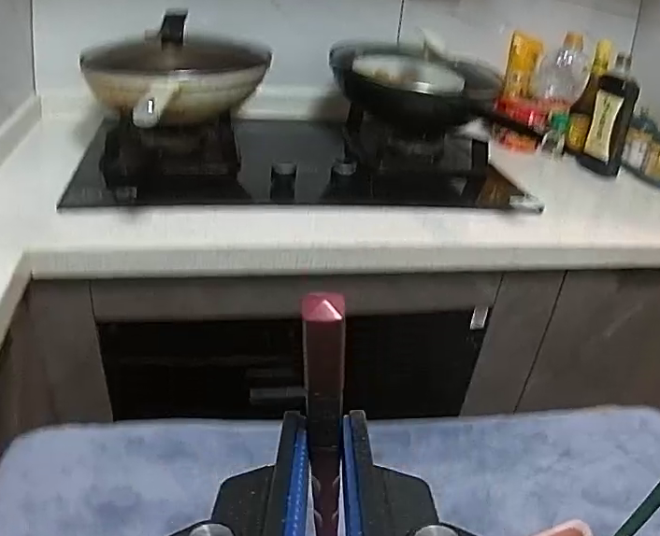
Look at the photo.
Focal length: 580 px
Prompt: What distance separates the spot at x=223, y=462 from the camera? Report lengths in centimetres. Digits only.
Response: 48.8

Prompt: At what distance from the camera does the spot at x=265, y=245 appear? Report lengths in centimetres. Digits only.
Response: 73.4

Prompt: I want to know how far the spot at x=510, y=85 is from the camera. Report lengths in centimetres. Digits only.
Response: 127.4

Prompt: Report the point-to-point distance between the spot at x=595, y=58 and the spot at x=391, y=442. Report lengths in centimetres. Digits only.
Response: 104.2

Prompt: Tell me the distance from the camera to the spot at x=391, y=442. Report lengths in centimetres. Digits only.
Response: 52.8

